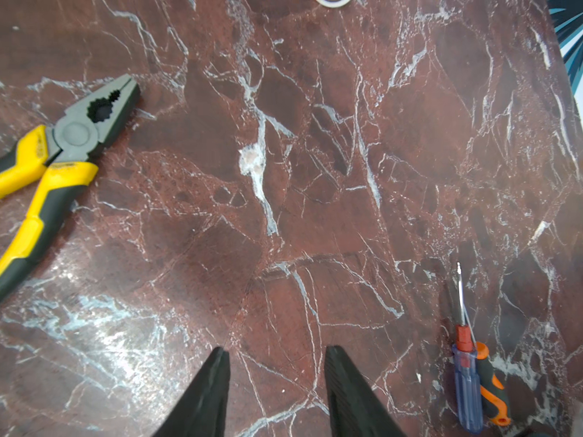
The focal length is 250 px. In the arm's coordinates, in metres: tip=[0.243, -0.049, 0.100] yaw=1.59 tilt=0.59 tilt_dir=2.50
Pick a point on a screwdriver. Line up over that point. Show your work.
Screwdriver: pixel (468, 386)
Where the gripper would land: (229, 290)
Offset right in the image ≈ 0.229 m
Offset up in the image ≈ -0.106 m
Image right, in the arm's axes = (cos(yaw), sin(yaw)) = (cos(1.59), sin(1.59)) = (-0.019, 1.000)
Image up, in the arm's axes = (-sin(yaw), cos(yaw)) = (-1.000, -0.019)
Move = offset right * image right + offset up * image up = 0.229 * (-0.019, 1.000) + (-0.106) * (-1.000, -0.019) = (0.102, 0.231) m
New position = tip + move = (0.243, -0.049) + (0.102, 0.231) = (0.345, 0.182) m
Length of the move = sqrt(0.102^2 + 0.231^2) = 0.253 m
Lined up already (within 0.02 m)? 0.253 >= 0.02, so no
